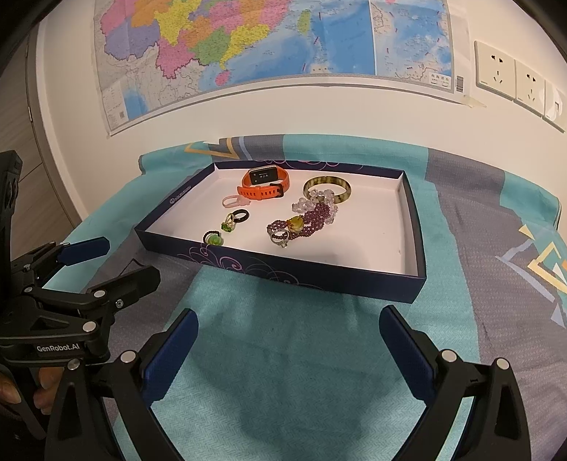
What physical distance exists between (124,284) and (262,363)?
0.102 metres

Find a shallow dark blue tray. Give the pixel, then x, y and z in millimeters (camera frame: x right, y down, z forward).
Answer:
(323, 278), at (29, 35, 160)

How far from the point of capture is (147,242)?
22.7 centimetres

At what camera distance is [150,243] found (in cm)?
22.5

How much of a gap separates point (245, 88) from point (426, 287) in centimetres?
41.6

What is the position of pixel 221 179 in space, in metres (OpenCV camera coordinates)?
(-0.102, -0.086, 0.357)

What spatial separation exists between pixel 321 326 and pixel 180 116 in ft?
1.689

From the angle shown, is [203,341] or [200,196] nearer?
[203,341]

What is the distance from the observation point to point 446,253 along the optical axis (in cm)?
17.9

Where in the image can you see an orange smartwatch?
[265,182]

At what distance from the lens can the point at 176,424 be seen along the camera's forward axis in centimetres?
9.2

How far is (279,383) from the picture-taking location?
4.58 inches

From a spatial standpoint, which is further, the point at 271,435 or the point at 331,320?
the point at 331,320

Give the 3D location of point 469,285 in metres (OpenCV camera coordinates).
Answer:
(0.168, 0.046, 0.145)

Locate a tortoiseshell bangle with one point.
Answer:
(327, 188)

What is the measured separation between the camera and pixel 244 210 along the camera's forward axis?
26.6cm

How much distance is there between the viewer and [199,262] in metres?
0.209

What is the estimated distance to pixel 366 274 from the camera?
0.466ft

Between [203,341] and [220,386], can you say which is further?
[203,341]

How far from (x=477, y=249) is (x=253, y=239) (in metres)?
0.247

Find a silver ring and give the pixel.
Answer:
(281,238)
